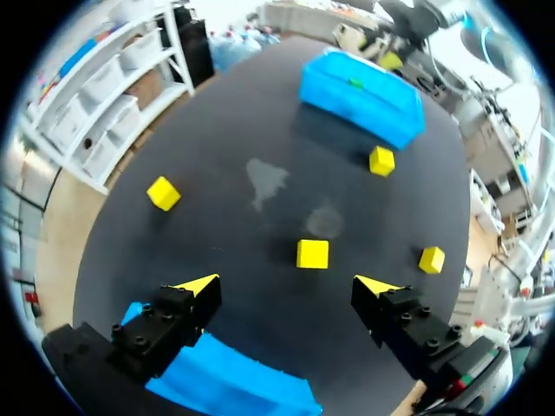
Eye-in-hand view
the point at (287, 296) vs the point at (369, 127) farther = the point at (369, 127)
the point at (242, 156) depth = 25.3cm
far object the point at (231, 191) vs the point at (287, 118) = the point at (287, 118)
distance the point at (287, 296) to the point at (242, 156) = 20.0cm
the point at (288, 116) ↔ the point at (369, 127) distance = 14.8cm
